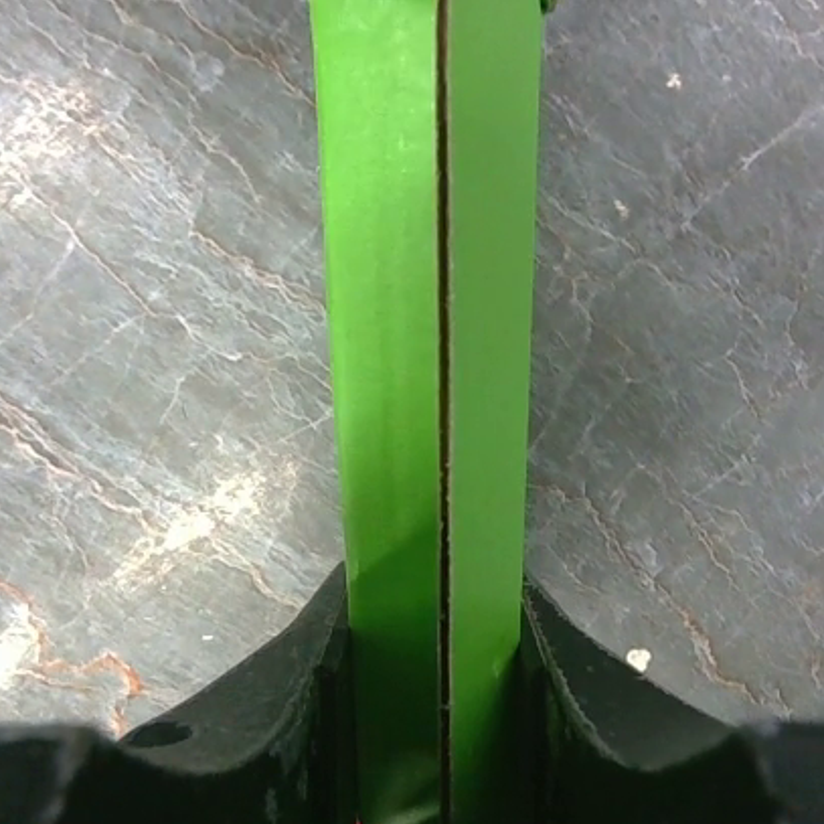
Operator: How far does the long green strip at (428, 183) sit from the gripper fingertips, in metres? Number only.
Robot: 0.084
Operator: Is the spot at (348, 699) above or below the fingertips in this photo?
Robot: below
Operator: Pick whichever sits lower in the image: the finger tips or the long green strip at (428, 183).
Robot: the finger tips
